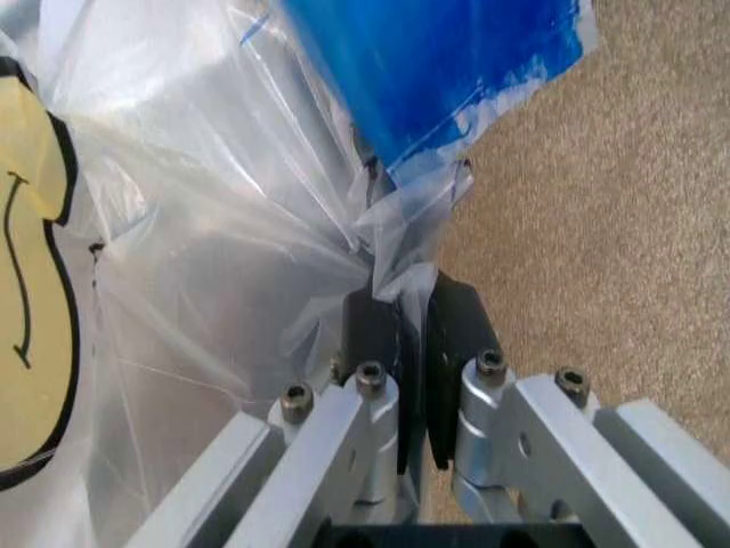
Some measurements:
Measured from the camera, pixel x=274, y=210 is 138 millimetres away.
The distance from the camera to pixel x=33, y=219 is 139 millimetres.
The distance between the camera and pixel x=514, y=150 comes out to 353 millimetres.
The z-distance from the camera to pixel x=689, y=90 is 316 millimetres.
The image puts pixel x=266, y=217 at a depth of 139 millimetres.
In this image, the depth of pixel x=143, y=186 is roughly 142 millimetres.
